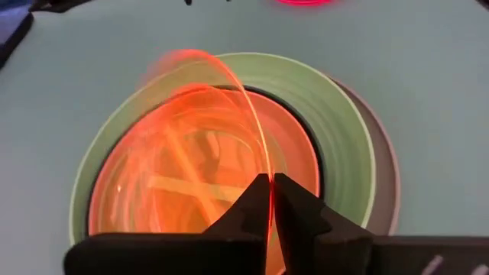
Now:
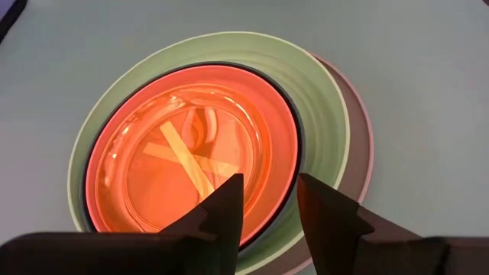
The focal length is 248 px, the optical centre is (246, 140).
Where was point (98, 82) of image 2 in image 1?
[101, 105]
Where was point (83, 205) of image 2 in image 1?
hidden
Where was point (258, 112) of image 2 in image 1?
[272, 139]
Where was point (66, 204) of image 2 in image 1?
[66, 239]
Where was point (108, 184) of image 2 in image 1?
[111, 220]
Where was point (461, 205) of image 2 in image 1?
out of view
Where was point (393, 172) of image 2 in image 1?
[423, 203]
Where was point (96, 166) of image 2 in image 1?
[98, 200]
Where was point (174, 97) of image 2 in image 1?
[181, 122]
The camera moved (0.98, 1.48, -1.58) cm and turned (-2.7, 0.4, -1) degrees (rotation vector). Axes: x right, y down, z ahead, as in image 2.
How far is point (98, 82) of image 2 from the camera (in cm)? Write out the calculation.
Same point in image 1: (101, 105)
Lens distortion: small
Without the rotation = (101, 105) rotated by (2.7, -0.4, 1) degrees = (98, 90)
Disparity in y = 90 - 82 = 8 px, too small to triangulate
Depth ~ 33.8 cm
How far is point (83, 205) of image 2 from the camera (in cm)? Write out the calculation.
Same point in image 1: hidden, so can't triangulate
Depth ~ 20.2 cm
